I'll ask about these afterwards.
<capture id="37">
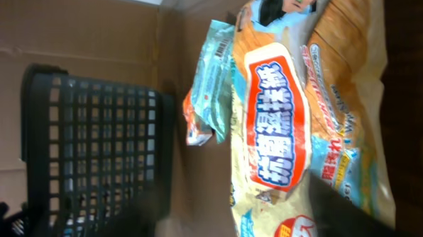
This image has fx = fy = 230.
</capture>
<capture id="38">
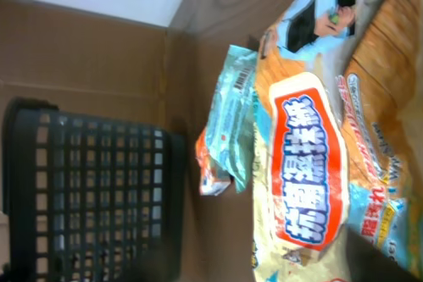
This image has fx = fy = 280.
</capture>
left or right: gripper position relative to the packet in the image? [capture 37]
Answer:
left
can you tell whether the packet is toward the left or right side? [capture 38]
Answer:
right
